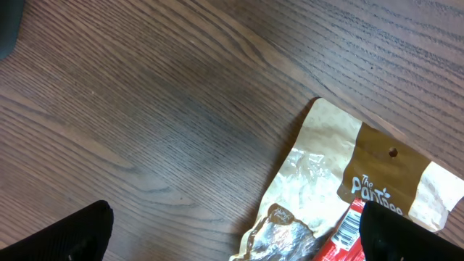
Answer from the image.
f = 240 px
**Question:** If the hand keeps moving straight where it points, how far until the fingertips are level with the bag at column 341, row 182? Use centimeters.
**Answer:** Something like 8.1 centimeters.

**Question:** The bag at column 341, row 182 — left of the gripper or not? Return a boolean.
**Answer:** false

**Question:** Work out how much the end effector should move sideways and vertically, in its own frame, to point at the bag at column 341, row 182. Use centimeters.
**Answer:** Shift 8.8 centimeters right and 4.8 centimeters down.

